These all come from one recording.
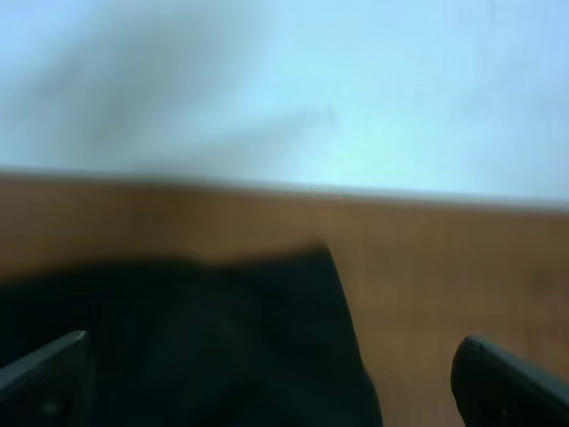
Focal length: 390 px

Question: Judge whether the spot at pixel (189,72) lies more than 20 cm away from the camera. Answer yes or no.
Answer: yes

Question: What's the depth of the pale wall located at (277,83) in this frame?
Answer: The camera is 27.5 cm from the pale wall located at (277,83).

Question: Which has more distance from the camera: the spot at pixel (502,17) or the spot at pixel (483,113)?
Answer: The spot at pixel (483,113) is the more distant one.

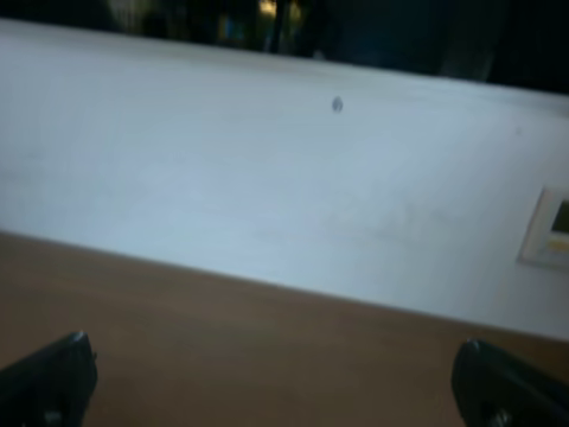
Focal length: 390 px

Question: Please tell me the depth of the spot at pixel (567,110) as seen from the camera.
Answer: That's 55.4 cm.

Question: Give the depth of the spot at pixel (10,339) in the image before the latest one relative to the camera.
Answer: Depth: 31.0 cm.

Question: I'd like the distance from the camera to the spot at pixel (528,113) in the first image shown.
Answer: 27.4 cm, roughly.

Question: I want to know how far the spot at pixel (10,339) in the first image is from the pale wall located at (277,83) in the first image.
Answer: My estimate is 30.0 cm.

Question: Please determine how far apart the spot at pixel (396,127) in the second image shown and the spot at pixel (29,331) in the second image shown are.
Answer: Around 59.8 cm, point to point.

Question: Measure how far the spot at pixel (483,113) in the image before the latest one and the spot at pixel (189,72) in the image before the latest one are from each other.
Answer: Around 21.1 cm, point to point.

